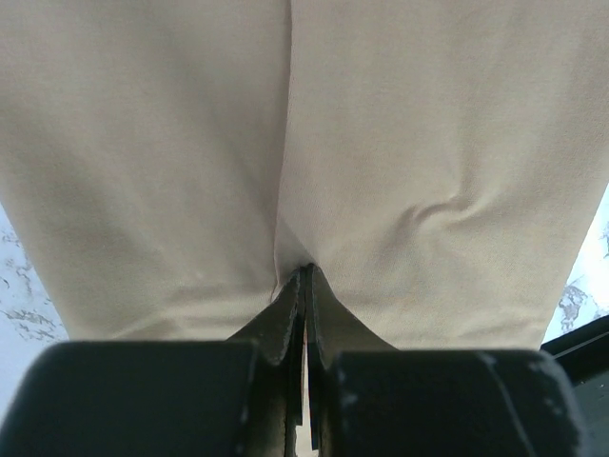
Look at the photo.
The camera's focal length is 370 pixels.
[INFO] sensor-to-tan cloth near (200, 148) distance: 12.5 cm.
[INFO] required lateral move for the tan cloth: Left.
